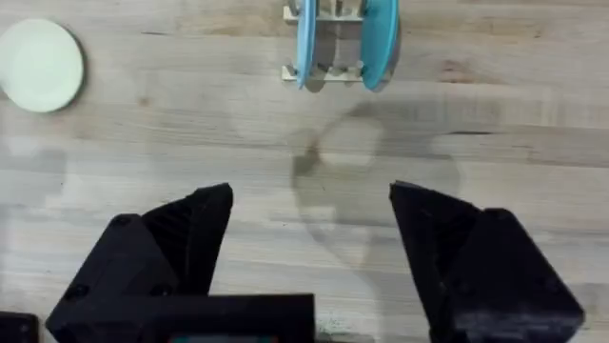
the point at <481, 138> range from camera (cm) = 42
range the point at <481, 138> to the point at <243, 262> (cm) = 33
the point at <315, 257> depth (cm) = 44
sensor-to-point at <76, 228> distance (cm) = 46
the point at <341, 137> depth value (cm) = 43
depth of the point at <468, 184> (cm) = 42
est. distance the point at <341, 137> to the point at <585, 200> (cm) = 30
estimated depth of the point at <585, 200> (cm) = 41
